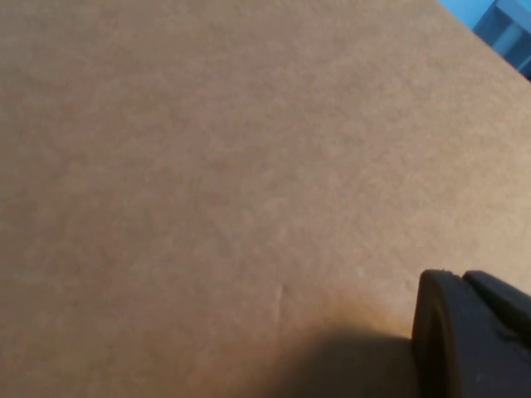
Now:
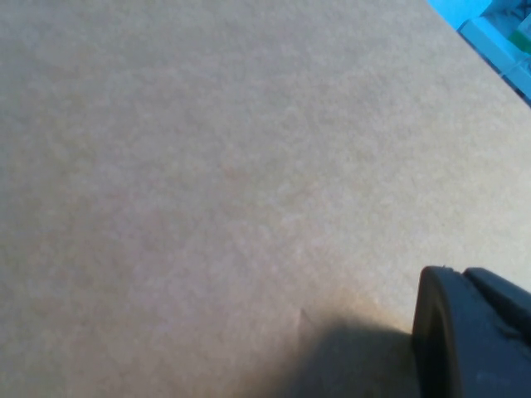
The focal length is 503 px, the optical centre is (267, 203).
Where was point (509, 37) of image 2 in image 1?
out of view
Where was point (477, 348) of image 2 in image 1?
on the gripper
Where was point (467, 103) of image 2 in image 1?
[462, 82]
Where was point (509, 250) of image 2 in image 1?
[504, 222]
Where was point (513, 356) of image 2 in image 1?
on the gripper
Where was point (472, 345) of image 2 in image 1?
on the gripper
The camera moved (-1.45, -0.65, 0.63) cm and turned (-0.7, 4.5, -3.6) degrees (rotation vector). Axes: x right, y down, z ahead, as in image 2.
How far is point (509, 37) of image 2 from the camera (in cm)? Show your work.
In image 1: out of view, so can't triangulate
Depth ≈ 107.9 cm
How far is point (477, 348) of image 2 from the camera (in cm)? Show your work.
In image 1: it moves with the camera, so can't triangulate
Depth ≈ 8.4 cm
